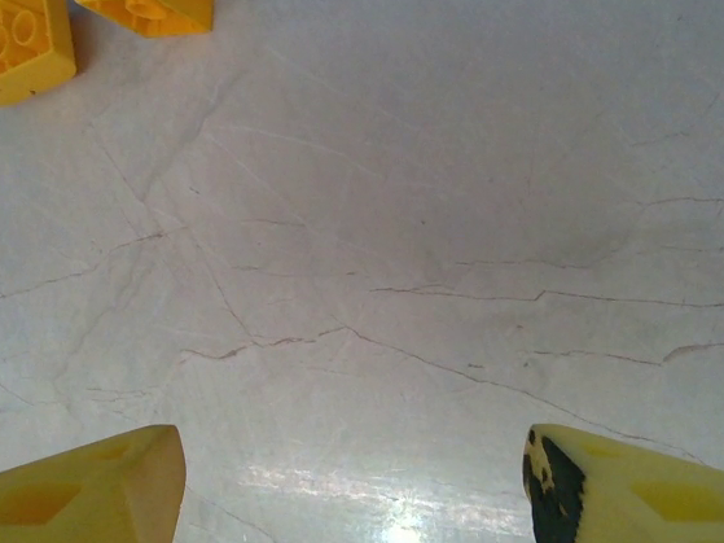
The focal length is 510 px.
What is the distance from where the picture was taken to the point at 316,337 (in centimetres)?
17.1

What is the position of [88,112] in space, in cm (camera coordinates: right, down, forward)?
(-11.2, -6.5, 20.2)

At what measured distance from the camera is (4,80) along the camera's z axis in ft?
0.622

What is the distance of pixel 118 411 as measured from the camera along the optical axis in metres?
0.204

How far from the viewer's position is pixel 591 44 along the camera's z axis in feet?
0.450

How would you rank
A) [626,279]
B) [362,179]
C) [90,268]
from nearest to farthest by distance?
[626,279]
[362,179]
[90,268]

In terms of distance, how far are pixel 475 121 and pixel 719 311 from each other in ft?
0.264

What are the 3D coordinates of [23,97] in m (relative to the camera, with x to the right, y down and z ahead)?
(-0.143, -0.073, 0.207)

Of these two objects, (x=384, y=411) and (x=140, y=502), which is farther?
(x=384, y=411)

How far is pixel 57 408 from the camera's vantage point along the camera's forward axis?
0.216 metres

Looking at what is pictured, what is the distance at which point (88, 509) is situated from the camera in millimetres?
63

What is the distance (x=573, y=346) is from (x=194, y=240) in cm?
13.2

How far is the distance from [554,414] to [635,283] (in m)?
0.042

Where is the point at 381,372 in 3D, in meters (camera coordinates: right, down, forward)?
(0.006, 0.032, 0.163)

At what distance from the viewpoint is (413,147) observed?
0.511 ft

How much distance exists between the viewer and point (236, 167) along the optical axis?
0.586 feet

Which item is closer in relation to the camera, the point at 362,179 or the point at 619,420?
the point at 619,420

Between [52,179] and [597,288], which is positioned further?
[52,179]

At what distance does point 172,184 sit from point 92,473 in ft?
0.449

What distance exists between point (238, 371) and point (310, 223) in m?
0.060

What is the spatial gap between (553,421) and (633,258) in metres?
0.050

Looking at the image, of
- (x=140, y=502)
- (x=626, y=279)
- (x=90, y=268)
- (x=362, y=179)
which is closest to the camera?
(x=140, y=502)

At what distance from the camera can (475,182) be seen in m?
0.150
